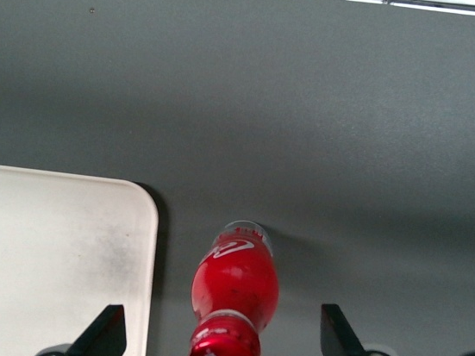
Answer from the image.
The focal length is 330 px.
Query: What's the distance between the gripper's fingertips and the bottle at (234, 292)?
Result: 0.4 in.
